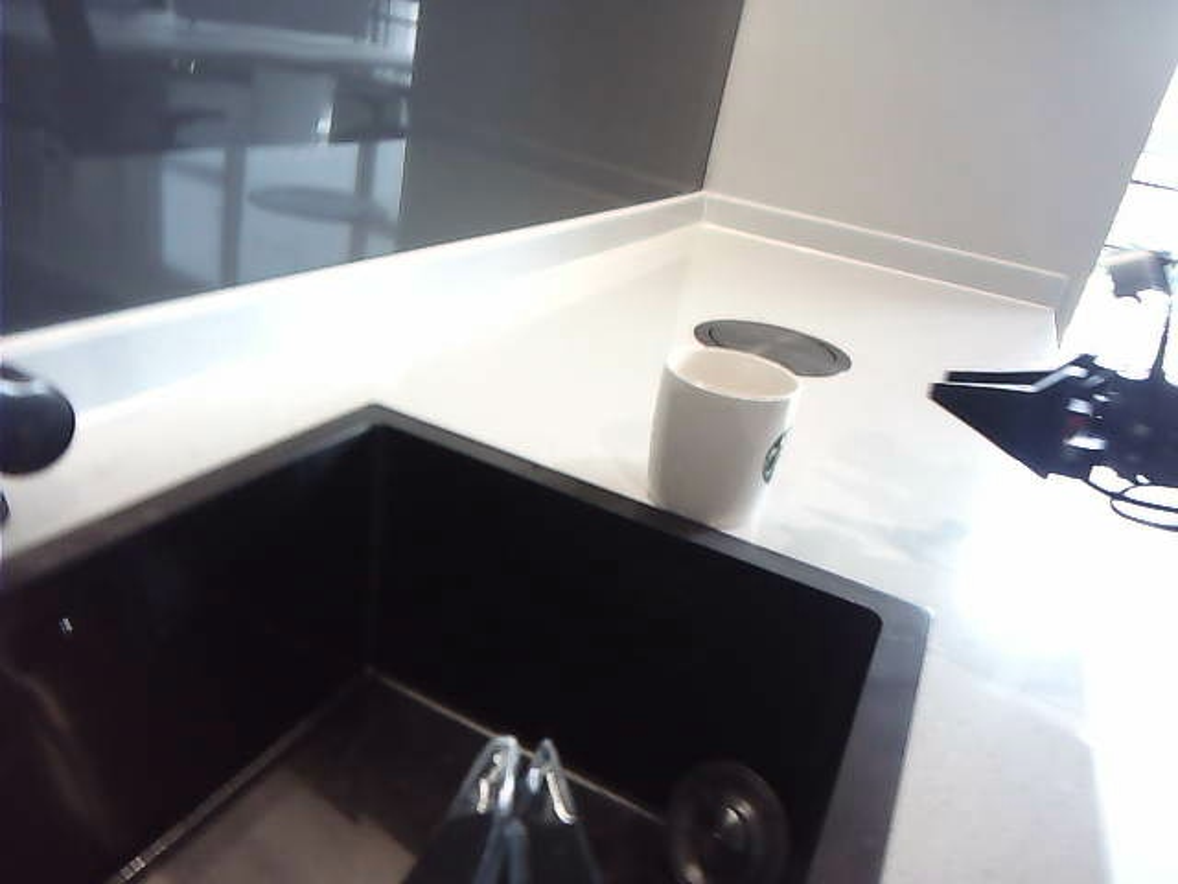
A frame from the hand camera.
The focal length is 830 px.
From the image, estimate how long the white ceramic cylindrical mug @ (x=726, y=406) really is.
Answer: approx. 4.5 in
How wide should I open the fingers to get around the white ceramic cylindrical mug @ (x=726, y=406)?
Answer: approx. 3.1 in
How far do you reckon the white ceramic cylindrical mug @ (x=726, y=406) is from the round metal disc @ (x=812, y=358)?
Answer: approx. 16.3 in
